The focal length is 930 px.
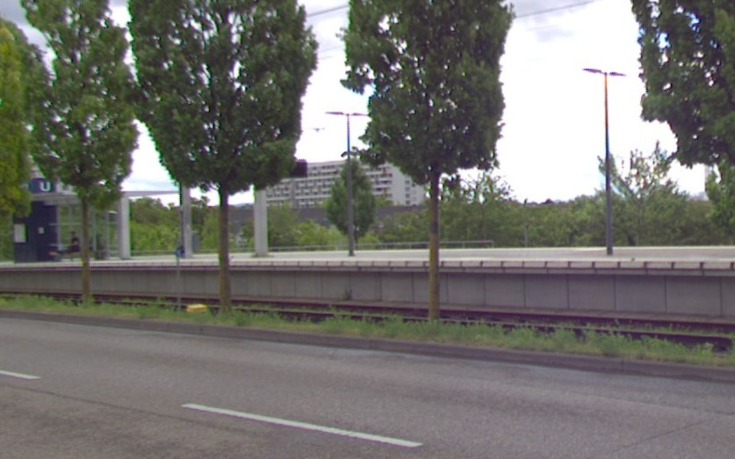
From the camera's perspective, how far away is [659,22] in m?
10.1

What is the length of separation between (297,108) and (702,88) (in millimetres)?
10179

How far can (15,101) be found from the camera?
22.1 meters

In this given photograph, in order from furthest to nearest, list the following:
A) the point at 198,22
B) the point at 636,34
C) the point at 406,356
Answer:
the point at 198,22, the point at 406,356, the point at 636,34

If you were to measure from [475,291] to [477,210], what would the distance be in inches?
824

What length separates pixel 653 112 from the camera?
965 cm

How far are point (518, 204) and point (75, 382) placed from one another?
3279cm

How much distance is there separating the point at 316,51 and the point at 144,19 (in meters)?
3.09

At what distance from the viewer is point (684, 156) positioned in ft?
31.9

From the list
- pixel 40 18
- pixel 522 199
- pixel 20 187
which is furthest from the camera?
pixel 522 199

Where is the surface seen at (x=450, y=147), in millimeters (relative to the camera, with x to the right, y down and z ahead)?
(1167, -1112, 12922)

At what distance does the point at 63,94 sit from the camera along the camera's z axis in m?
21.7

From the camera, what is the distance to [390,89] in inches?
517

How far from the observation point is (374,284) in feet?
77.3

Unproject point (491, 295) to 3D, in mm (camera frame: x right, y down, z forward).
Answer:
(2753, 1440, 20414)

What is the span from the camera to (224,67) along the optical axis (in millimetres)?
17161

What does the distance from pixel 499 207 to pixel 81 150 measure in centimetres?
2256

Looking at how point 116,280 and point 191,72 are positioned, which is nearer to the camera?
point 191,72

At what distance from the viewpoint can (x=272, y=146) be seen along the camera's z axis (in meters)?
17.2

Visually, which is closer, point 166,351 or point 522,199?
point 166,351

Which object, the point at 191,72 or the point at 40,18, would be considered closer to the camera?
the point at 191,72

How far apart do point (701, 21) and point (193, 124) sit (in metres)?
9.98

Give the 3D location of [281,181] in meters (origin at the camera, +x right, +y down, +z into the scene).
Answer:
(-1.53, -0.87, 18.13)
